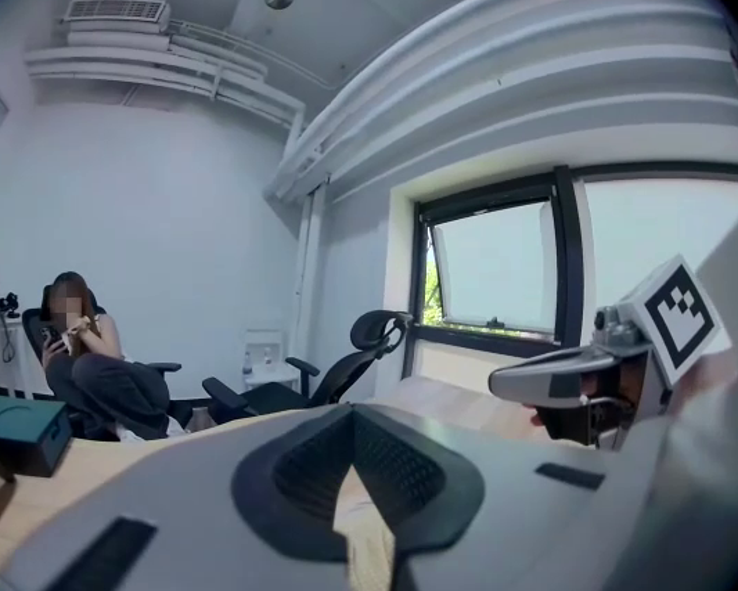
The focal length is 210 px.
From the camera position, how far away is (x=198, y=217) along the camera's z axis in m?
1.303

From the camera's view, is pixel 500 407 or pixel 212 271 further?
pixel 212 271

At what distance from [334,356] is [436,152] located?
149.6cm

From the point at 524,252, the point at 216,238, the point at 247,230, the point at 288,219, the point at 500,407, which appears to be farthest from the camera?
the point at 288,219

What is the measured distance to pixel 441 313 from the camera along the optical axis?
1.552 meters

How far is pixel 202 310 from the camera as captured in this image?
133.6 cm

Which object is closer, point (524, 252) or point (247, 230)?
point (524, 252)

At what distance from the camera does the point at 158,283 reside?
1094 mm

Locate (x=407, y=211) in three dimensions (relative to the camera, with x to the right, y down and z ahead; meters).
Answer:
(0.266, -0.571, 1.358)

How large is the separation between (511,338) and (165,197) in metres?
2.489

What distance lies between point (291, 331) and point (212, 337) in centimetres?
65.7

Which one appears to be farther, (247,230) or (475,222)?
(247,230)

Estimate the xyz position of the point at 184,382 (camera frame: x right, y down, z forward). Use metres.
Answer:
(-1.429, 0.681, 1.192)

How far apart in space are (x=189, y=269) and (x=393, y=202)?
1578 mm

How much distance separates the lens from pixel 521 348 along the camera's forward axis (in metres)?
0.905

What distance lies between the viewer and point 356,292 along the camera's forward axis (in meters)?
1.409

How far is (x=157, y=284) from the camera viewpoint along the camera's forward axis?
1.086 m

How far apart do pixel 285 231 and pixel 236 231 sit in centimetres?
47.3

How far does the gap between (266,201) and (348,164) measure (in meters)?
0.883

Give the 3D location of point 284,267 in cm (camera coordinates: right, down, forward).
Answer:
(-79.0, -26.7, 185.1)

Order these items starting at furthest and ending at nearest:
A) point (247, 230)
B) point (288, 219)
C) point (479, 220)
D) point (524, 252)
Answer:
1. point (288, 219)
2. point (247, 230)
3. point (479, 220)
4. point (524, 252)

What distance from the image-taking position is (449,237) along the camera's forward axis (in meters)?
1.437

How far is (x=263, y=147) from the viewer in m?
1.663
